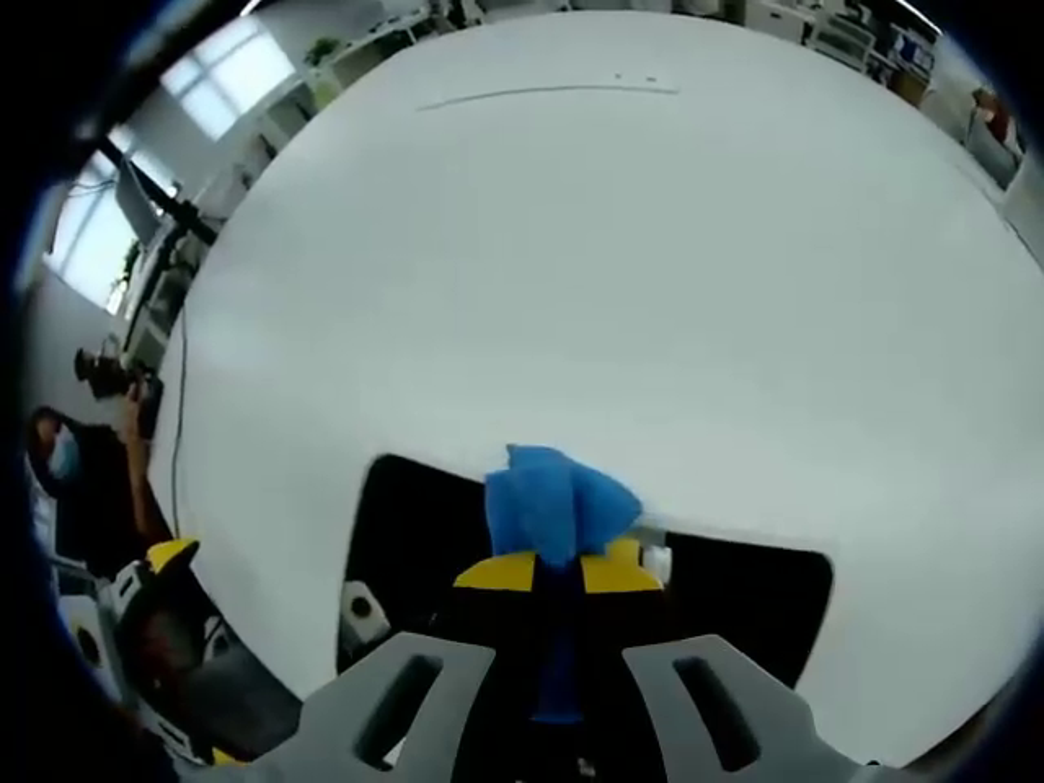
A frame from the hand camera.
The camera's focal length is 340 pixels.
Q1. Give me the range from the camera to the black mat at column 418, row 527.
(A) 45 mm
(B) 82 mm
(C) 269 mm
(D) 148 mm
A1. D

